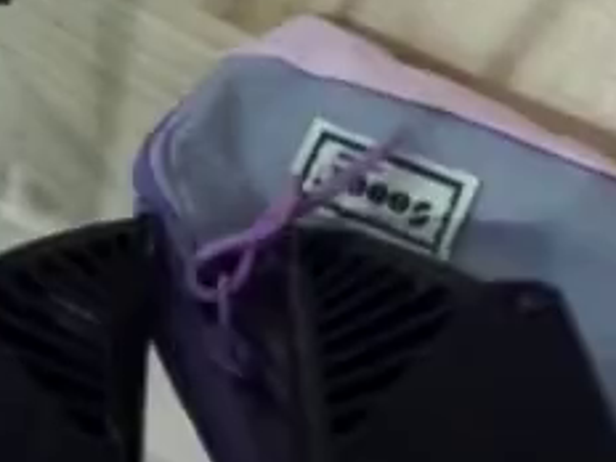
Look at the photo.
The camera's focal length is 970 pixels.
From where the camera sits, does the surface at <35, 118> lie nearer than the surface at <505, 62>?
No.
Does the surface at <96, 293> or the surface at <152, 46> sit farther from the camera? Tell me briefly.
Farther: the surface at <152, 46>
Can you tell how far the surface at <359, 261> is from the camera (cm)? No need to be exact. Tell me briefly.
It's 17 cm away.
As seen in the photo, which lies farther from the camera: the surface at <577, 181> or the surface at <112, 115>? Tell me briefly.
The surface at <112, 115> is deeper.
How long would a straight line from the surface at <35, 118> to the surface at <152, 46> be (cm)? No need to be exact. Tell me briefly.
Straight line: 5 cm.
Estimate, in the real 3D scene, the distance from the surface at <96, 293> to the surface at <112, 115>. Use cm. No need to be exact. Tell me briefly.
I get 15 cm.
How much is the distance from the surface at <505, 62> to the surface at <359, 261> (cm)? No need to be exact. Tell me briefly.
It's about 10 cm.
